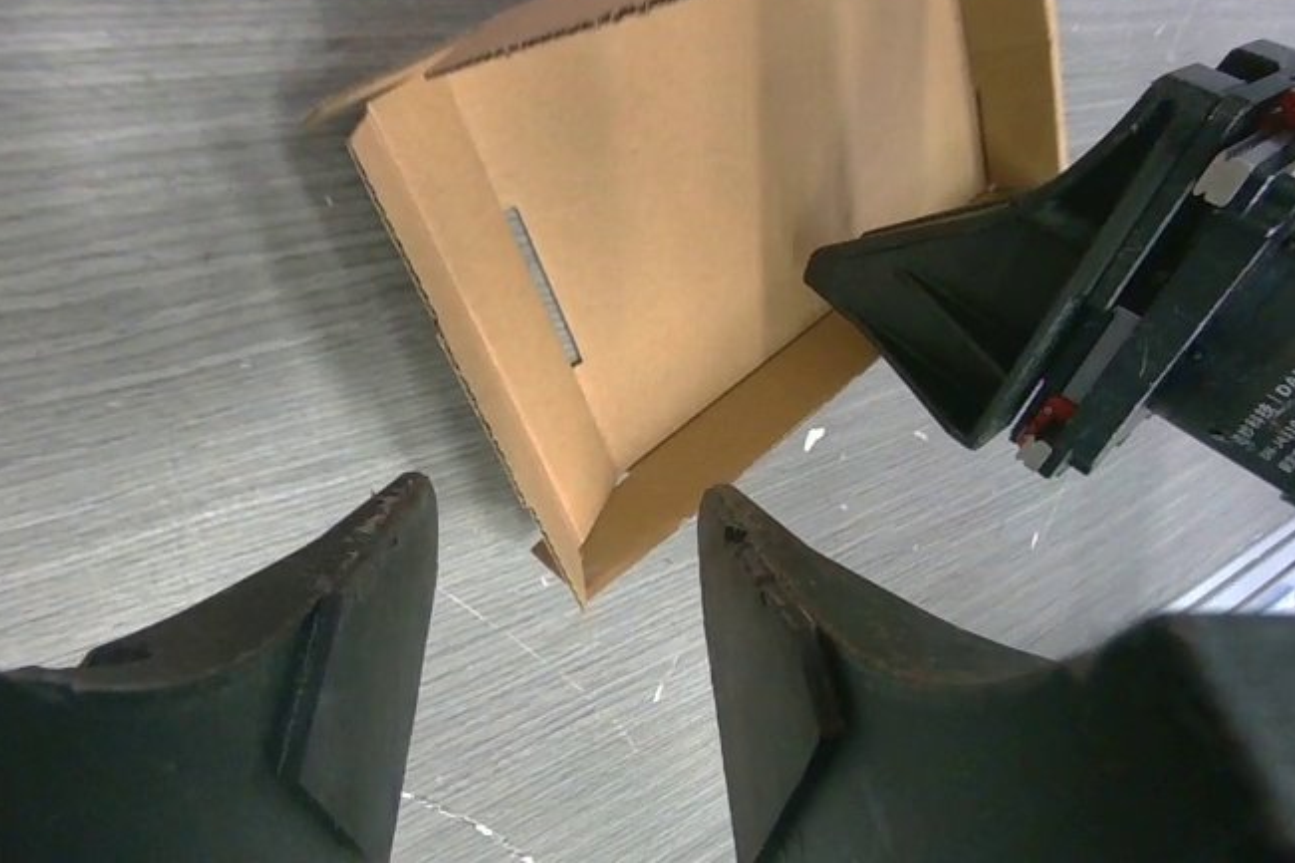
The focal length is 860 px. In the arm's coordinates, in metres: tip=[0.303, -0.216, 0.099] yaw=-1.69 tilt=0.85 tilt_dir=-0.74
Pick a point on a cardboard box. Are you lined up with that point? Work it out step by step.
Cardboard box: at (774, 90)
Where the gripper would land if lowered straight down: (378, 399)
Gap right in the picture ≈ 0.130 m
Gap up in the picture ≈ 0.083 m
Picture right, in the arm's axes = (cos(yaw), sin(yaw)) = (cos(-1.69), sin(-1.69)) = (-0.119, -0.993)
Picture up, in the arm's axes = (-sin(yaw), cos(yaw)) = (0.993, -0.119)
Move = gap right * picture right + gap up * picture up = 0.130 * (-0.119, -0.993) + 0.083 * (0.993, -0.119) = (0.067, -0.139) m
New position = tip + move = (0.303, -0.216) + (0.067, -0.139) = (0.370, -0.355) m
Distance to move = sqrt(0.067^2 + (-0.139)^2) = 0.154 m
Lined up (within 0.02 m)? 0.154 >= 0.02, so no
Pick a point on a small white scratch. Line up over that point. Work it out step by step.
Small white scratch: at (427, 804)
Where the gripper would land if lowered straight down: (378, 399)
Gap right in the picture ≈ 0.010 m
Gap up in the picture ≈ -0.127 m
Picture right, in the arm's axes = (cos(yaw), sin(yaw)) = (cos(-1.69), sin(-1.69)) = (-0.119, -0.993)
Picture up, in the arm's axes = (-sin(yaw), cos(yaw)) = (0.993, -0.119)
Move = gap right * picture right + gap up * picture up = 0.010 * (-0.119, -0.993) + (-0.127) * (0.993, -0.119) = (-0.127, 0.005) m
New position = tip + move = (0.303, -0.216) + (-0.127, 0.005) = (0.176, -0.211) m
Distance to move = sqrt((-0.127)^2 + 0.005^2) = 0.127 m
Already lined up (within 0.02 m)? 0.127 >= 0.02, so no
